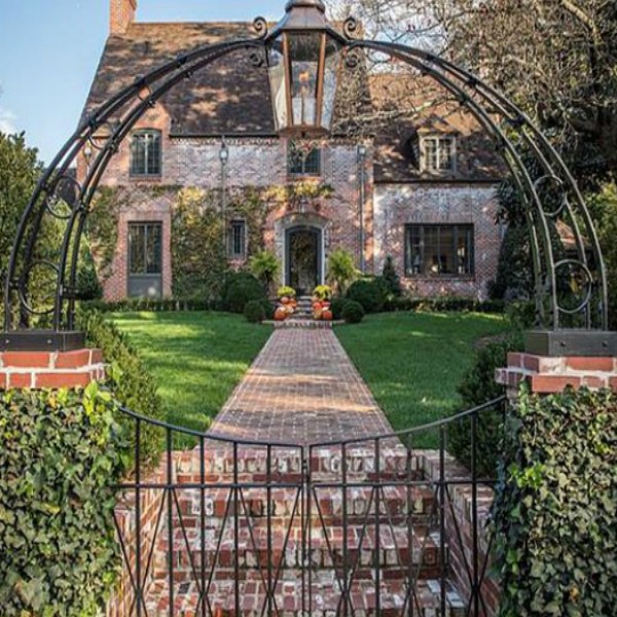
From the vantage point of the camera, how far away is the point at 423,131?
1988 cm

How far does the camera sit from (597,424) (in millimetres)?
2330

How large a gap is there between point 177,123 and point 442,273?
406 inches

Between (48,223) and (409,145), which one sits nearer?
(48,223)

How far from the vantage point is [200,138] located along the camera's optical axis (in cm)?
2003

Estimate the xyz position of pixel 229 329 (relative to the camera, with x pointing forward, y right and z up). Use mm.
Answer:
(13602, -1788, -479)

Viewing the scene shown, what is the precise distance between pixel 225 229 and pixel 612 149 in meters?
13.2

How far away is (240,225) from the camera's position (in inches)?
798

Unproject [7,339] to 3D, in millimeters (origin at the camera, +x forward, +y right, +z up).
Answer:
(2477, -1245, -130)

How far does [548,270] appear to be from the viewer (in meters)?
2.58

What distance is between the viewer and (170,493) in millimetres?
2684

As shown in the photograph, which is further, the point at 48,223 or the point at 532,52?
the point at 532,52

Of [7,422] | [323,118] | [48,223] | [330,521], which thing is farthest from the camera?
[48,223]

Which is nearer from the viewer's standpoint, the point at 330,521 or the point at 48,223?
the point at 330,521

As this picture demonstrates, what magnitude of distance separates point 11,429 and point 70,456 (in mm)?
253

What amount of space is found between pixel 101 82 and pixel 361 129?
1421 cm

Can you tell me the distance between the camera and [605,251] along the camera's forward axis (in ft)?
26.5

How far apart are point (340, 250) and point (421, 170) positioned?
405 centimetres

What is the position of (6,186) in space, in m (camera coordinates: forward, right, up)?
(4.67, -2.36, 0.95)

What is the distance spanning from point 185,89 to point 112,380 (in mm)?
20414

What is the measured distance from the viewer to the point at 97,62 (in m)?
21.8

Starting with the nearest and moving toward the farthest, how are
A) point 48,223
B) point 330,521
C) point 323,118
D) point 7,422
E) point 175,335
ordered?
point 7,422 → point 323,118 → point 330,521 → point 48,223 → point 175,335

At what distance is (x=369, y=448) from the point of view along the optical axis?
4.46 meters
